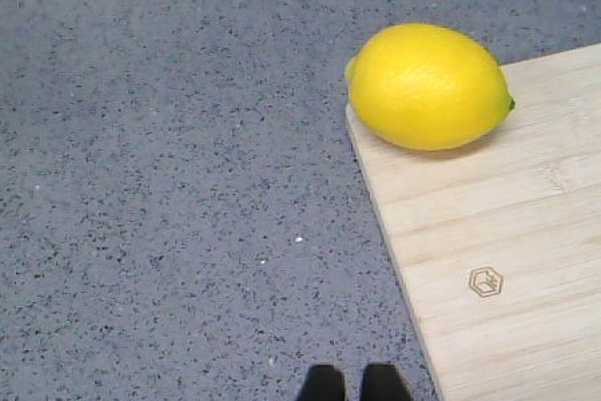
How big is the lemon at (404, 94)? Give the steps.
Physical span ≈ 7.5 cm
Edges: (358, 115), (491, 56)
Span in pixels = √((491 − 358)² + (115 − 56)²) = 145 px
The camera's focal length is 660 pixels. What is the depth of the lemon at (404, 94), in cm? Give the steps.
Depth = focal length × physical span ÷ span in pixels = 660 × 7.5 ÷ 145 = 34.1 cm
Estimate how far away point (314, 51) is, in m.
0.445
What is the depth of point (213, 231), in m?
0.376
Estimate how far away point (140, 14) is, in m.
0.468
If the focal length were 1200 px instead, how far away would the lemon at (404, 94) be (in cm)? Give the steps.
Depth = focal length × physical span ÷ span in pixels = 1200 × 7.5 ÷ 145 = 62.1 cm
